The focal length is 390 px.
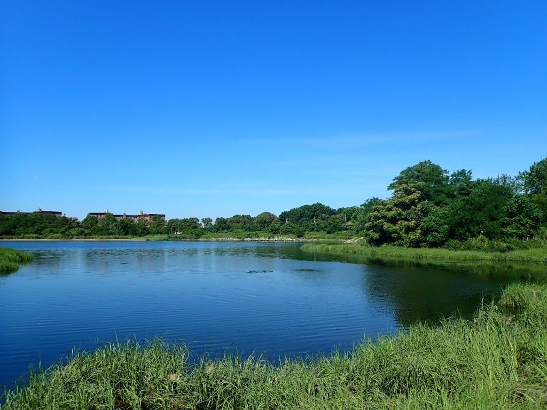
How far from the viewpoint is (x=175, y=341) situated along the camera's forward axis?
1220cm

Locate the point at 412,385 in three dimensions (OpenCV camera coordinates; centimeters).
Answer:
(270, 350, 749)

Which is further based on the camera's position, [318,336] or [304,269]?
[304,269]

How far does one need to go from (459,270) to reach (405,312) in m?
18.2

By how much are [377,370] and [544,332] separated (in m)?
4.62

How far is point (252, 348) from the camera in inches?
495

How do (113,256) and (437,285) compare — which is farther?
(113,256)

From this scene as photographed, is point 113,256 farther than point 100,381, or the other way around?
point 113,256

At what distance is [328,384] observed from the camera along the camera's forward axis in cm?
750

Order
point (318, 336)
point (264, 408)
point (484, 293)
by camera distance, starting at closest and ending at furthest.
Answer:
point (264, 408), point (318, 336), point (484, 293)

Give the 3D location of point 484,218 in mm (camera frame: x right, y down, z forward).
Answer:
(23341, 1505, 42594)

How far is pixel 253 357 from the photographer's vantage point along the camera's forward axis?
1141 cm

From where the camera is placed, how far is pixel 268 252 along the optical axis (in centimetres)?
6469

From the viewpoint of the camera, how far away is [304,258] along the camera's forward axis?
167 feet

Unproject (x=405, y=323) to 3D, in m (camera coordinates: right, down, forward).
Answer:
(5.49, 4.93, 16.06)

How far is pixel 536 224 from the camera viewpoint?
1618 inches

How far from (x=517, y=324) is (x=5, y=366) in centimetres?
1480

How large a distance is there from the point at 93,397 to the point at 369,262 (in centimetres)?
3988

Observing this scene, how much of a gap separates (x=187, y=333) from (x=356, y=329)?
653 centimetres

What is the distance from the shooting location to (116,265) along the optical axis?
133ft

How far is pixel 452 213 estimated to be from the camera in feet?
155

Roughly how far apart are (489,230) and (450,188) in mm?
15539

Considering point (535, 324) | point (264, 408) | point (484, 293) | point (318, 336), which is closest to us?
point (264, 408)
